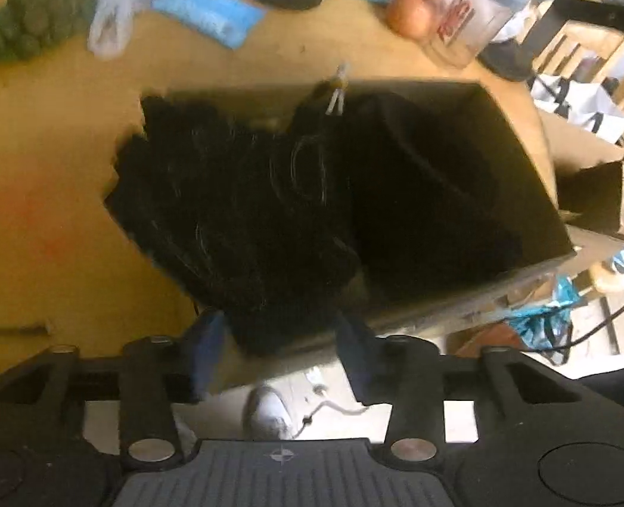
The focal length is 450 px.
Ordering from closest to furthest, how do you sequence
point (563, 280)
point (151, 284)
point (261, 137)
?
1. point (261, 137)
2. point (151, 284)
3. point (563, 280)

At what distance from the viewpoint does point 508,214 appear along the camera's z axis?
0.338 m

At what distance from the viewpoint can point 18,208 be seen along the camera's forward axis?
0.337m

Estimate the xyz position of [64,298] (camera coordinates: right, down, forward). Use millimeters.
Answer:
(-206, 42, 330)

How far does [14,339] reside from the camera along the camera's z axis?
0.989ft

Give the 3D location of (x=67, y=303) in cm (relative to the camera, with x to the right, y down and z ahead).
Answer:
(-20.3, 4.5, 33.0)

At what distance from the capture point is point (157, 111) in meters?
0.219

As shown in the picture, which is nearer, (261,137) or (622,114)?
(261,137)

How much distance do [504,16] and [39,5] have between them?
1.878ft

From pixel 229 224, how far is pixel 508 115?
1.845 feet

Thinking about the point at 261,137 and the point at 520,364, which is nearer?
the point at 520,364

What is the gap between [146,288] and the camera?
0.358 metres

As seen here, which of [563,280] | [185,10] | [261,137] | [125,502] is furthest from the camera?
[563,280]

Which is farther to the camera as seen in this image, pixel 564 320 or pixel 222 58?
pixel 564 320

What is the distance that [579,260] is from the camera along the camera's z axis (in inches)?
34.09

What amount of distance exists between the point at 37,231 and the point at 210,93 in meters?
0.218

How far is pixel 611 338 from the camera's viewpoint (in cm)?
150.6

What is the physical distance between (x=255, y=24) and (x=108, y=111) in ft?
0.745

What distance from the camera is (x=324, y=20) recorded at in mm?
551

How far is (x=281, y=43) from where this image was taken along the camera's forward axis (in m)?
0.508

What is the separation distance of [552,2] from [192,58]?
381mm

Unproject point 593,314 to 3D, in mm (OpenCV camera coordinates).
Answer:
(1121, 262, 1499)

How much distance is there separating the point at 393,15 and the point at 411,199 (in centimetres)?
44.7
